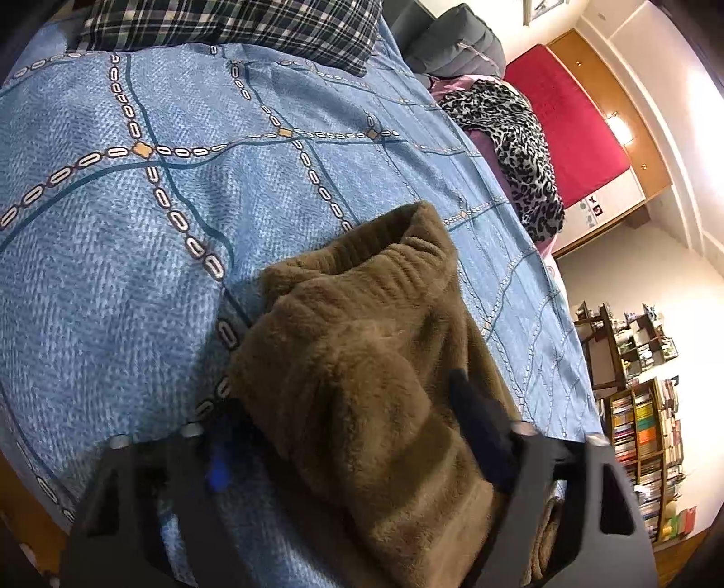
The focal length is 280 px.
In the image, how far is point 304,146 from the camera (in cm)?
21.4

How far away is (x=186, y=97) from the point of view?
0.13 m

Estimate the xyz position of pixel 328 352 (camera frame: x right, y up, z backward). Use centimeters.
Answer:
(-0.9, -1.5, -7.7)

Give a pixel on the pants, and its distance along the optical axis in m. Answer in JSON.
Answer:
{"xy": [362, 371], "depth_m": 0.076}

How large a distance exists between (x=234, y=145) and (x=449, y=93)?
120.1cm

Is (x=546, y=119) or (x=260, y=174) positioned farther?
(x=546, y=119)

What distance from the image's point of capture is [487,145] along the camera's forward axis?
80.6 cm

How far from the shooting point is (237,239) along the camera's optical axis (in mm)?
134

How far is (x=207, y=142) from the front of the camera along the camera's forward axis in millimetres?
140

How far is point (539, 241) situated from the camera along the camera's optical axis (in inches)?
35.69

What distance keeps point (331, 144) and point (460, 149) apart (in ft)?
1.32

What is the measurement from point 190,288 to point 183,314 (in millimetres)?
12

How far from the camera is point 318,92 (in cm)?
24.9

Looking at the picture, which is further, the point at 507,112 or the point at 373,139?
the point at 507,112

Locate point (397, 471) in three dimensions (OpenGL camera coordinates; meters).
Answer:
(0.011, -0.052, -0.073)

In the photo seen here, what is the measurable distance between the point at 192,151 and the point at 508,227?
60.5 cm

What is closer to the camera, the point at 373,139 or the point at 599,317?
the point at 373,139

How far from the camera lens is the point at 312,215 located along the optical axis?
0.19m
